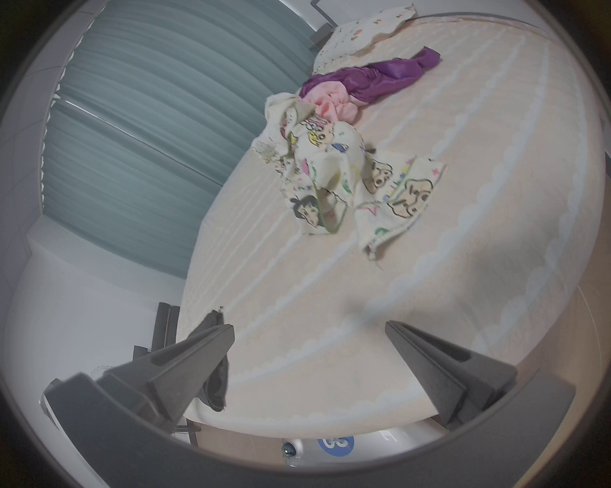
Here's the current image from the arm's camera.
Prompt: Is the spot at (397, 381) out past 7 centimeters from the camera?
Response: Yep

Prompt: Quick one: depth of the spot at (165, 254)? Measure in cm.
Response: That's 180.1 centimeters.

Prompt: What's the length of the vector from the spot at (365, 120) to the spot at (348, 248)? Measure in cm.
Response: roughly 24.9 centimeters

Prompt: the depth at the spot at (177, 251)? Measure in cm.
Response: Approximately 185.8 centimeters.

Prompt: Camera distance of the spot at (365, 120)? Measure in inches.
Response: That's 9.8 inches.

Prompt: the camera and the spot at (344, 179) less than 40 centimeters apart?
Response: Yep

